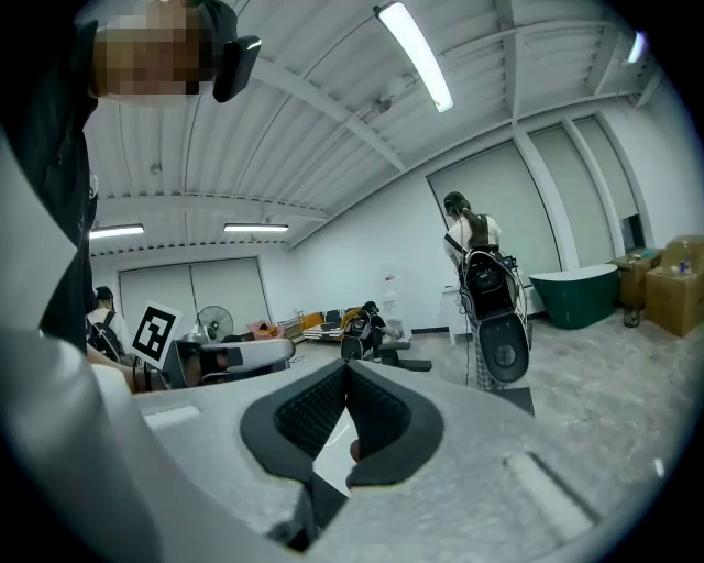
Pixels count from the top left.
camera proximity the spot at (457,345) vs the spot at (210,289) = the spot at (457,345)
viewer distance to the spot at (483,178) = 1.82 m
the spot at (215,190) to the spot at (194,254) straight line = 2.13 m
closer one (the spot at (215,190), the spot at (289,201)) = the spot at (215,190)
sensor-to-spot at (290,230) distance = 4.04 m
the spot at (290,230) / the spot at (457,345) distance = 4.17 m
viewer distance to the spot at (194,254) = 2.97 m
